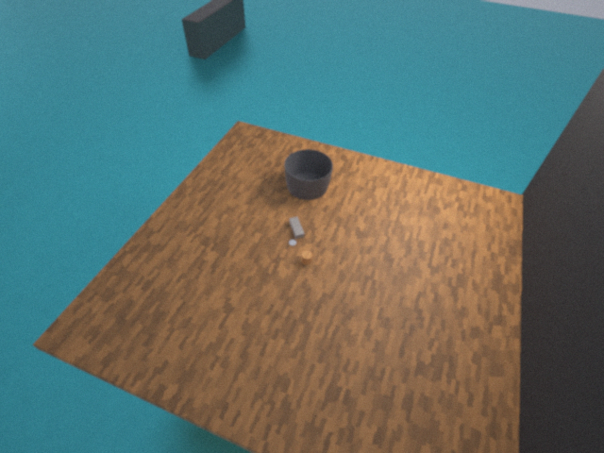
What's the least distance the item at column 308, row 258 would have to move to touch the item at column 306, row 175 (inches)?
8.6 inches
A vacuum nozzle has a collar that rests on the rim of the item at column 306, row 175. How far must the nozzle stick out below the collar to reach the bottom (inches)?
3.6 inches
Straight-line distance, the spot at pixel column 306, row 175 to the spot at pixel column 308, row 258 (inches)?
14.7 inches
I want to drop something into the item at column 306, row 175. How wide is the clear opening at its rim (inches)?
6.0 inches
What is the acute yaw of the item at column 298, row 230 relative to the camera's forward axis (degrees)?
19 deg
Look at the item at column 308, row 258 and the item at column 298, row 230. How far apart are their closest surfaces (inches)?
2.6 inches
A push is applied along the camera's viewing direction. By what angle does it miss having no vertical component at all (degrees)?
49 deg
